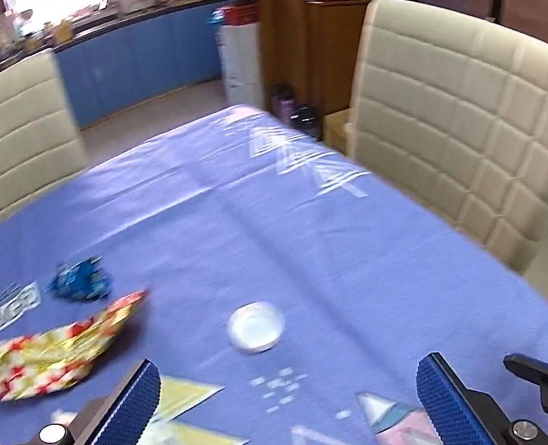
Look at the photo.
Q: Say the depth of point (201, 352).
A: 25.9 cm
Q: Say the depth of point (187, 422).
A: 21.7 cm
Q: Say the depth of point (478, 436).
A: 6.3 cm
Q: Say the depth of point (129, 322).
A: 28.5 cm
Q: Say the depth of point (156, 84).
A: 273.9 cm
